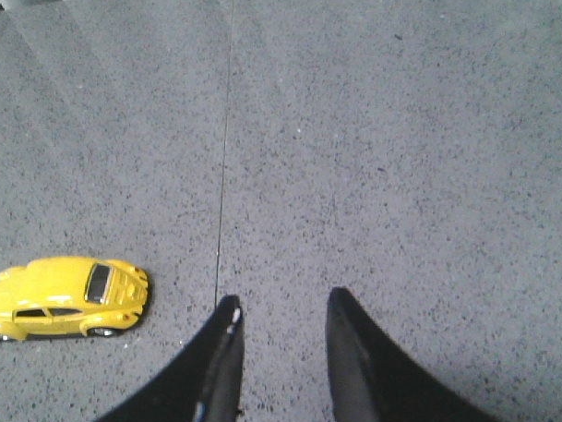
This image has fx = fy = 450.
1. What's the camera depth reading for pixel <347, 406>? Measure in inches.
Approximately 3.6 inches
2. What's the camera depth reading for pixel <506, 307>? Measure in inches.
Approximately 10.6 inches
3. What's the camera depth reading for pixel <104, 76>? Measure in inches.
Approximately 18.6 inches
